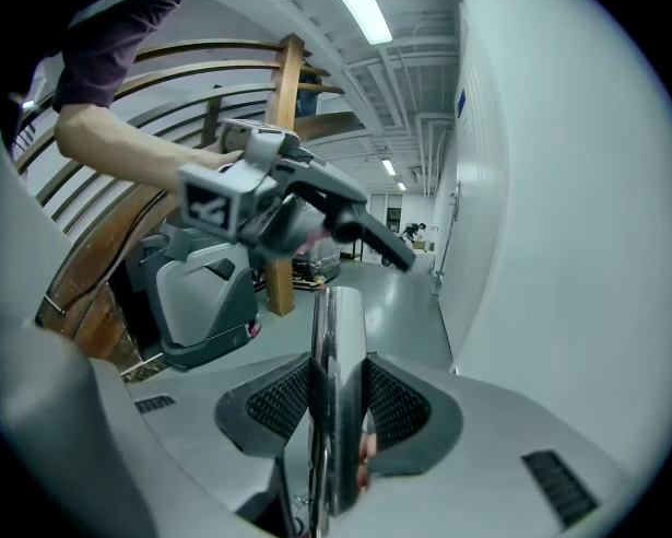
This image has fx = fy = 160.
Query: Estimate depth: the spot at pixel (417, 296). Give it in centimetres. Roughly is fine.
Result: around 177 cm
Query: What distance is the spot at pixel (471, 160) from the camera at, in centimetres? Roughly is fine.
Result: around 80 cm
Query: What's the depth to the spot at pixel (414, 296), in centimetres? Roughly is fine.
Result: around 177 cm
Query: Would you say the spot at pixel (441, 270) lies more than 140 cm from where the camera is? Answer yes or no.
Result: yes
